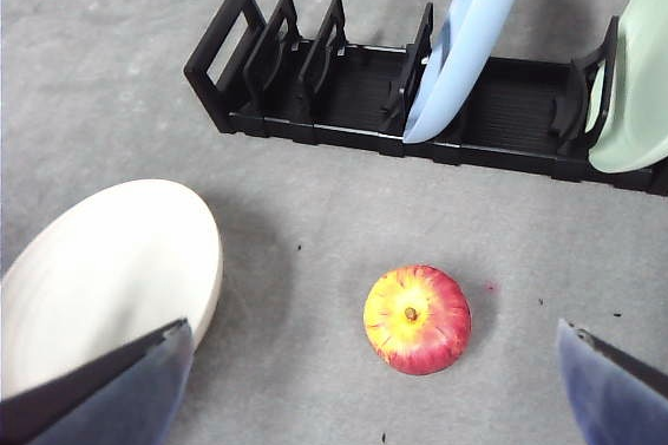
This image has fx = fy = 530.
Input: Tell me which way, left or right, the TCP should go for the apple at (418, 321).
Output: right
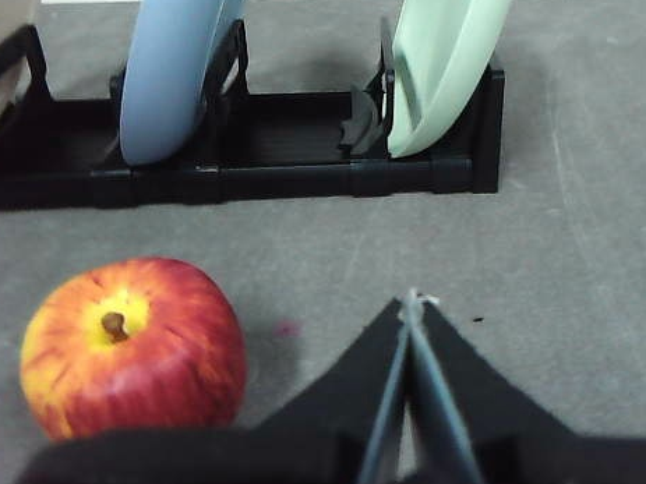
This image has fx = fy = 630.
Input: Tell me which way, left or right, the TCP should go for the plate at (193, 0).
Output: left
